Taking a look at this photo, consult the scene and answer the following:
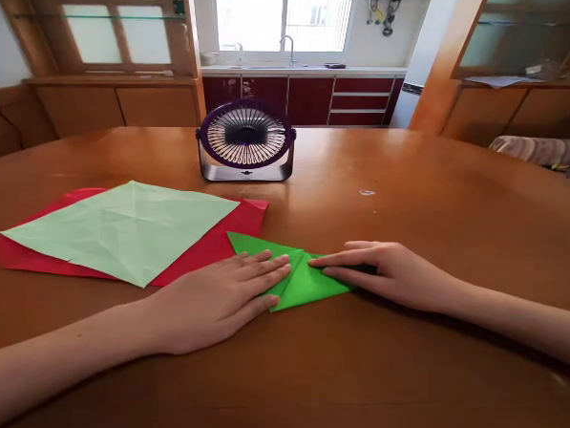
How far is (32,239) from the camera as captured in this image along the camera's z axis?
1.130 feet

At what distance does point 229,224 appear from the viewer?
404mm

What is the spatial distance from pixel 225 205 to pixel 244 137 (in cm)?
16.0

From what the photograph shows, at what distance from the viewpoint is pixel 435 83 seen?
5.978 ft

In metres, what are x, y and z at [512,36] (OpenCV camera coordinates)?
(1.309, -1.360, 1.754)

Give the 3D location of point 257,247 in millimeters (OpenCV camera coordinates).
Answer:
(-33, 51, 362)

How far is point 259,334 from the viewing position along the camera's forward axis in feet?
0.857

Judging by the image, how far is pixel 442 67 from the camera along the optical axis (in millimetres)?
1771

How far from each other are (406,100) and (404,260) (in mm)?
2762

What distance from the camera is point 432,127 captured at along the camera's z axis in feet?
6.019

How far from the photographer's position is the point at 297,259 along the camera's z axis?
0.349 m

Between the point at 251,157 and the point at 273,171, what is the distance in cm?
6.2

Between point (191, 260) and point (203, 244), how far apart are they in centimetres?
3.3

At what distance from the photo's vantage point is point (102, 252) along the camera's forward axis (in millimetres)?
336

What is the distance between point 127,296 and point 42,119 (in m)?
1.798

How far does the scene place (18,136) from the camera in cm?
139.0

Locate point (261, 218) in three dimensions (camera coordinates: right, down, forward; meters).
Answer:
(-0.033, 0.007, 0.418)
